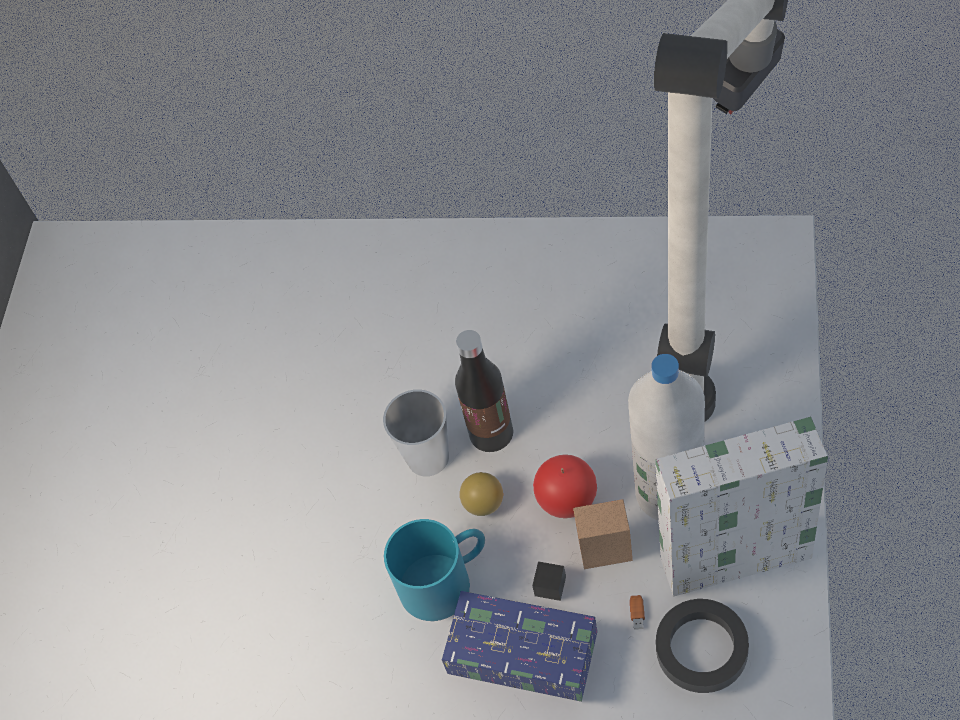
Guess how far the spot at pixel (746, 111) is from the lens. 3.30 m or so.
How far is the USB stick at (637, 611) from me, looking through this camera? It's roughly 1.79 m from the lens.
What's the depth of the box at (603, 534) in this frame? 1.76 m.
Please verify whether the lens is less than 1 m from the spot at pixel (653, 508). No.
